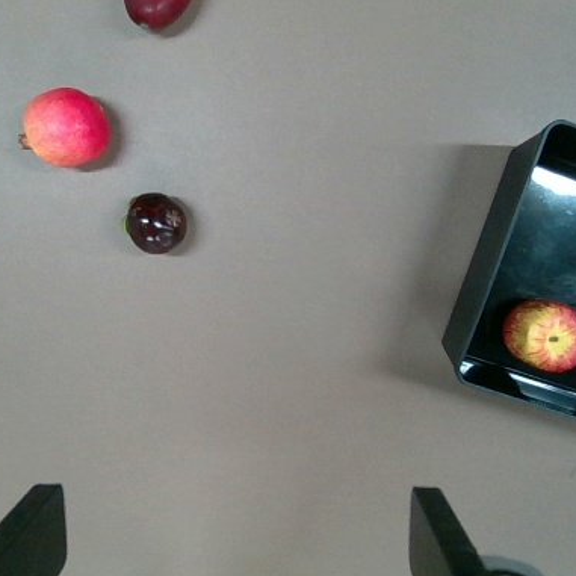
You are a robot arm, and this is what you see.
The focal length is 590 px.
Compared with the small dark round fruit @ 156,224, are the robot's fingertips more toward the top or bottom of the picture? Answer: bottom
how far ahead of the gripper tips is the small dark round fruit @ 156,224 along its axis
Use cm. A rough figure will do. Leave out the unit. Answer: 41
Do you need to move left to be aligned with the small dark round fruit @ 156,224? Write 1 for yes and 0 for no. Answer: 1
